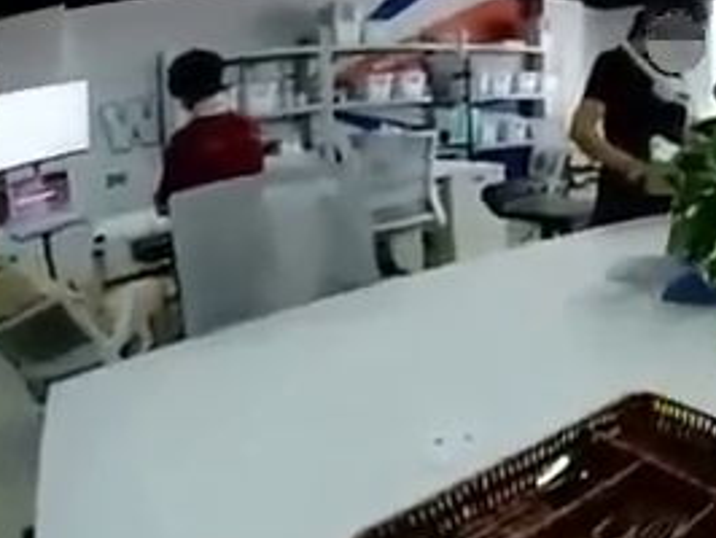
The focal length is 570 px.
Give me the range from the camera to the spot at (138,176).

17.1 feet, roughly.

Which has more distance from the camera: the spot at (531,246) or the spot at (300,380)?

Looks like the spot at (531,246).

dist the table at (273,407) to the spot at (418,205)?

I'd say 8.3 feet.

